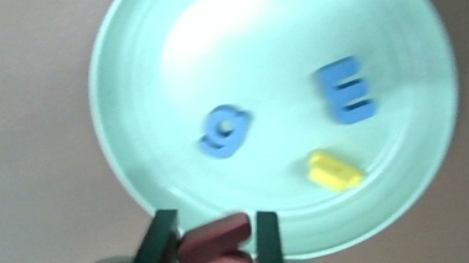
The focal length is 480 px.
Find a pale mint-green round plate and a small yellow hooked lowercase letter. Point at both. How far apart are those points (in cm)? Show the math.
Pale mint-green round plate: at (232, 19), depth ≈ 27.5 cm
Small yellow hooked lowercase letter: at (329, 171), depth ≈ 28.7 cm
Offset in the image plane ≈ 10.6 cm
Depth offset = 28.7 − 27.5 = 1.2 cm
Distance = √(offset in the image plane² + depth offset²) = √(10.6² + 1.2²) = 10.7 cm
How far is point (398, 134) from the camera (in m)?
0.277
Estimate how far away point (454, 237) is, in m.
0.303
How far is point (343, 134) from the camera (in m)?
0.287
